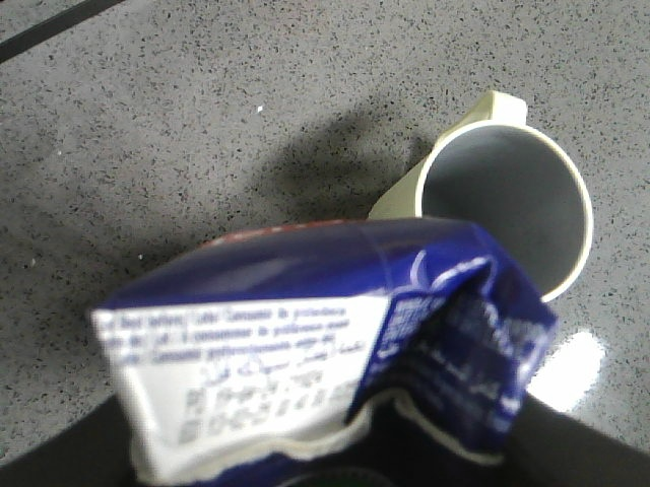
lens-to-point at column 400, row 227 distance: 73 mm.
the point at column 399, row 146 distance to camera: 331 mm.
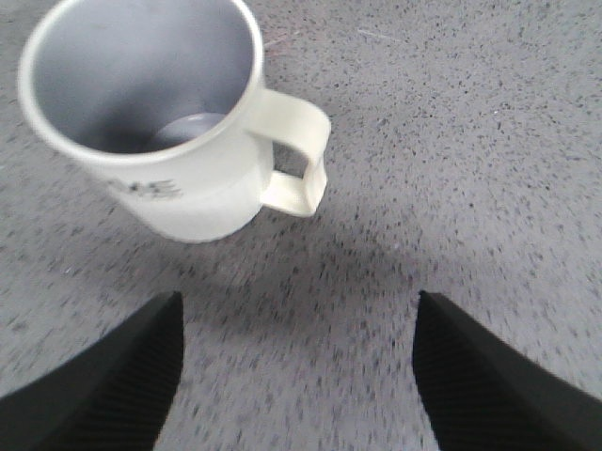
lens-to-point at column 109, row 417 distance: 74 mm.
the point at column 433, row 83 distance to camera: 270 mm.
